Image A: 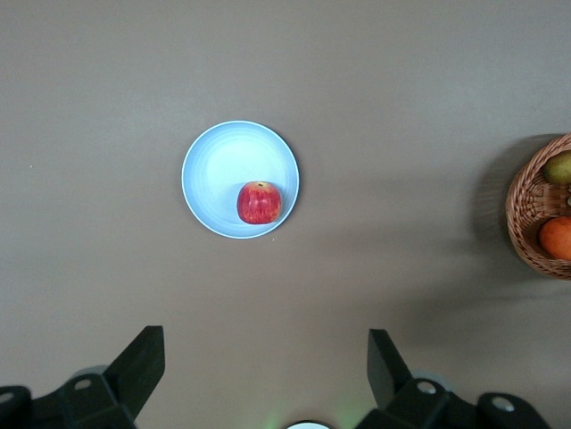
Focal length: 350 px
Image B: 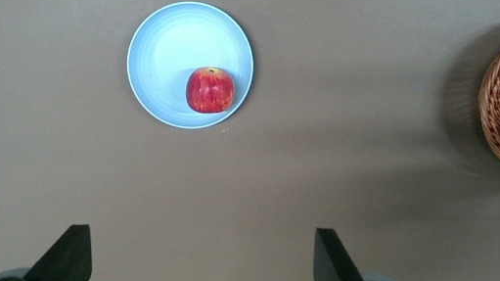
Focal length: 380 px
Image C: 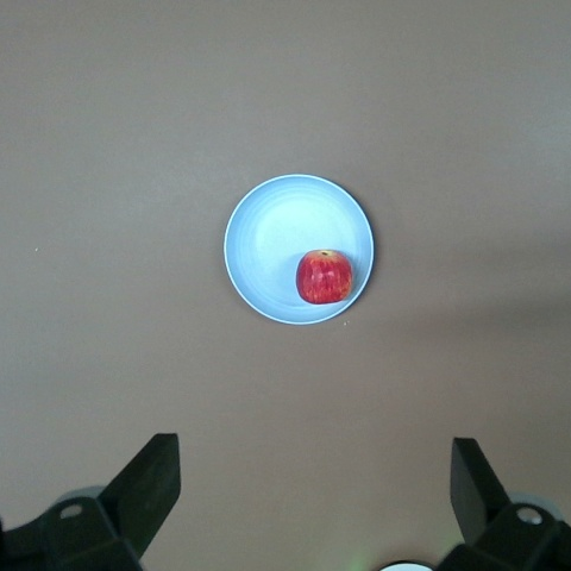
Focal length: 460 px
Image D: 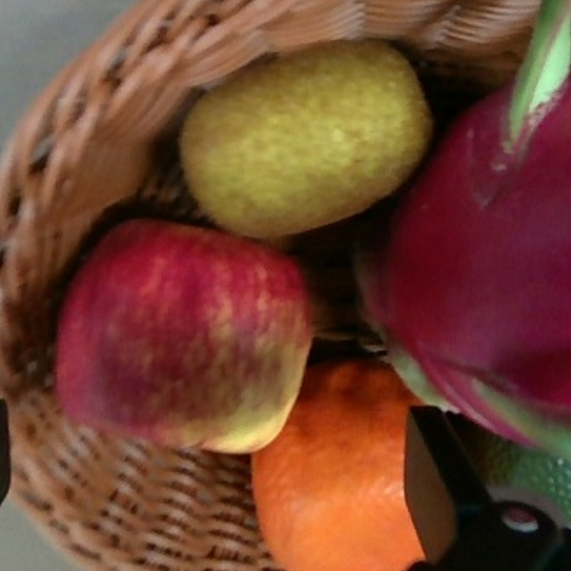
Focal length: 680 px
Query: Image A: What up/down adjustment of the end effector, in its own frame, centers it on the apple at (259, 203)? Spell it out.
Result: Fifty-two millimetres up.
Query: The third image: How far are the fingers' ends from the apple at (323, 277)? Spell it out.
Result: Four hundred sixteen millimetres.
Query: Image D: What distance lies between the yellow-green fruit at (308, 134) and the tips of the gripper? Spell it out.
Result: Seventy-nine millimetres.
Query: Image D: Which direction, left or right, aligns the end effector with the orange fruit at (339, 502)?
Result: Right.
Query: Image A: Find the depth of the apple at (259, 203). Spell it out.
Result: Five hundred forty-eight millimetres.
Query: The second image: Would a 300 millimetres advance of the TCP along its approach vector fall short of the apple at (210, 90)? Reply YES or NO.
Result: YES.
